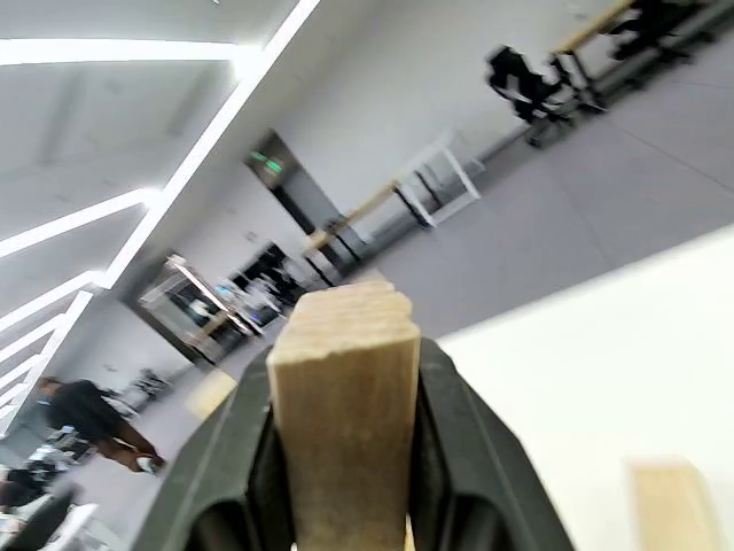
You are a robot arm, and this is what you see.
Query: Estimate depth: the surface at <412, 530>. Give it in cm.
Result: 7.3 cm
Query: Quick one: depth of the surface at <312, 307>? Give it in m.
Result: 0.079 m
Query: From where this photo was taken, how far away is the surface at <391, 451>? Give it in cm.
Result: 6.3 cm
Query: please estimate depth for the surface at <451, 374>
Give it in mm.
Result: 70 mm
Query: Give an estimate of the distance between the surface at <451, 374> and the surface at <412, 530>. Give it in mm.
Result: 34 mm
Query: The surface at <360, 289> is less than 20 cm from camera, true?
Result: yes
